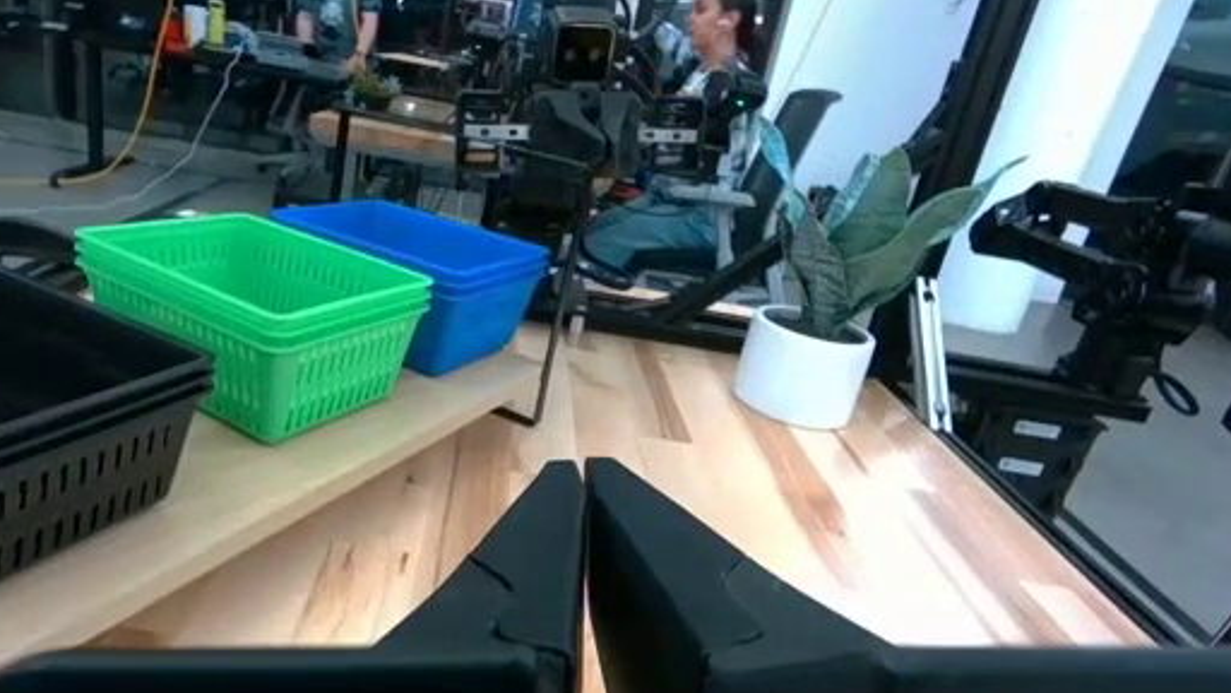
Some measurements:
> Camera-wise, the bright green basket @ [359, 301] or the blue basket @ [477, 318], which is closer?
The bright green basket
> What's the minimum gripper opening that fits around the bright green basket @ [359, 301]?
About 168 millimeters
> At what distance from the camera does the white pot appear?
About 609 millimeters
